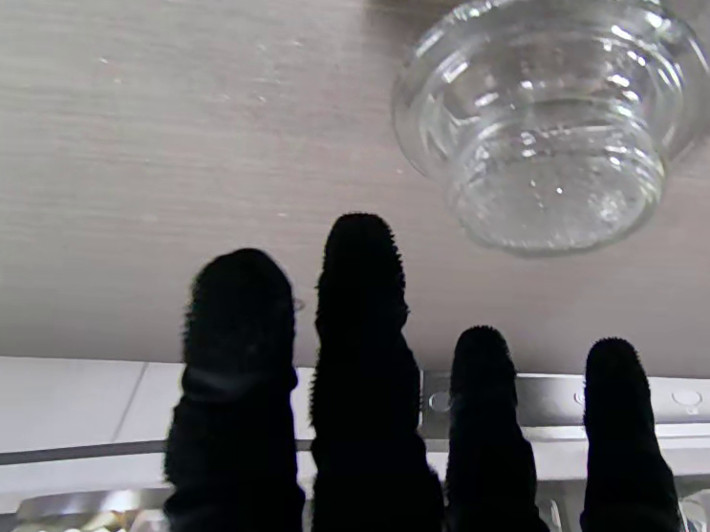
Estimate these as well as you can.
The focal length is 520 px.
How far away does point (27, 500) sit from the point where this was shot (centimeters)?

46.7 centimeters

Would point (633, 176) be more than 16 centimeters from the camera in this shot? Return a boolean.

False

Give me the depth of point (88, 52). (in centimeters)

17.4 centimeters

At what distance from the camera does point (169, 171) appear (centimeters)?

22.7 centimeters

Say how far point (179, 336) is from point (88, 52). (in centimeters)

28.6 centimeters

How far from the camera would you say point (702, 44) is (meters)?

0.136 meters

